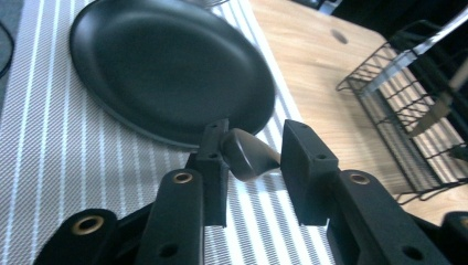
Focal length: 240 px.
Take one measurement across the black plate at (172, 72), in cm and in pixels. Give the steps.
Actual size ~ 20.3 cm
Opposite edges: (72, 29), (270, 112)
Size in pixels = sqrt((270 - 72)**2 + (112 - 29)**2) = 215 px
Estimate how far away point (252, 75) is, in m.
0.301
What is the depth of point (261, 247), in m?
0.209
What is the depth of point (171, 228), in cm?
5.3
